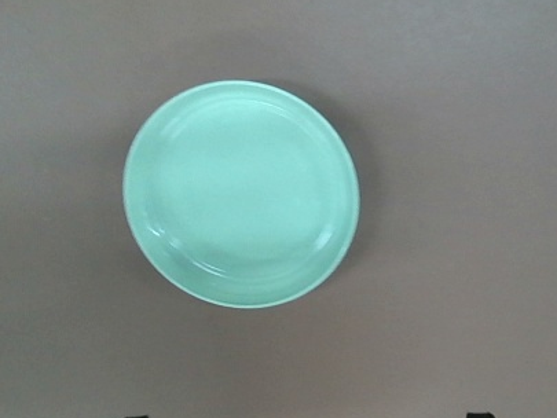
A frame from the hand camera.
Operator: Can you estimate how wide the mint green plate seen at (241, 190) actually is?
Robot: Just about 20 centimetres.
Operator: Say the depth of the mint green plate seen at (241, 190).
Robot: Roughly 47 centimetres.
